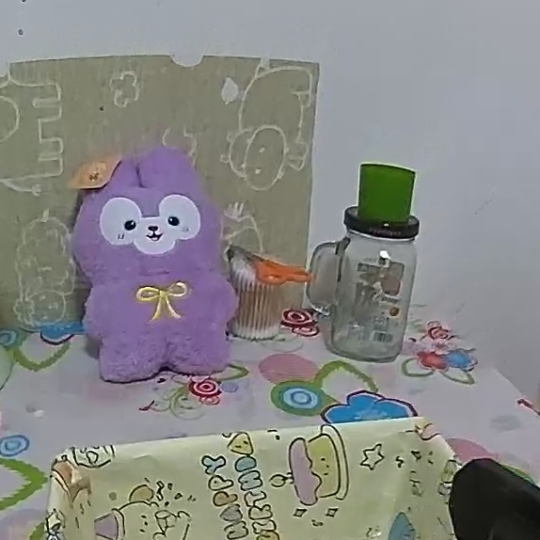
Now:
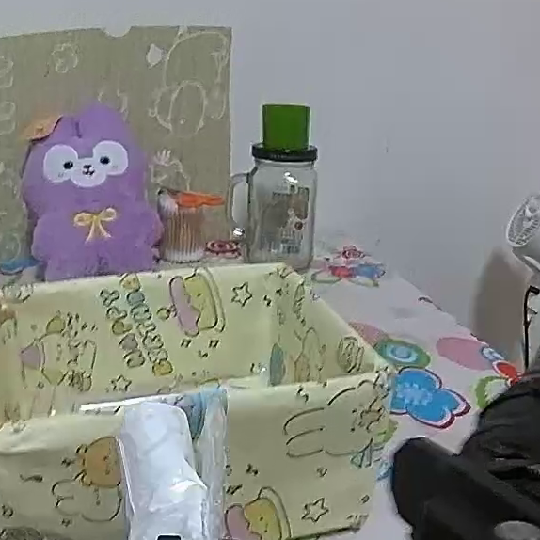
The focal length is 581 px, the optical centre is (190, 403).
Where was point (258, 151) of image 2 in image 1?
[352, 221]
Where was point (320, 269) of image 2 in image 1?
[409, 356]
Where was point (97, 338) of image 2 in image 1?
[193, 510]
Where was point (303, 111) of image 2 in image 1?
[407, 176]
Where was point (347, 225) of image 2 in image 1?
[431, 293]
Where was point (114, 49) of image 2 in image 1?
[183, 81]
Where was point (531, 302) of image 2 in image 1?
out of view
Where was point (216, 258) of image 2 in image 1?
[294, 338]
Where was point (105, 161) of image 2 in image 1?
[174, 222]
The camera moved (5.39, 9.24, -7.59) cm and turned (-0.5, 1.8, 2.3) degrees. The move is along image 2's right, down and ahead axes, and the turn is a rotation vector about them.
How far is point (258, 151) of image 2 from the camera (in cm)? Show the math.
Match in image 1: (352, 221)
Lens distortion: too large to triangulate
Depth by eye: about 57.6 cm
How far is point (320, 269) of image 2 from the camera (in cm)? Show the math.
Match in image 1: (409, 356)
Lens distortion: too large to triangulate
Depth by eye: about 64.8 cm
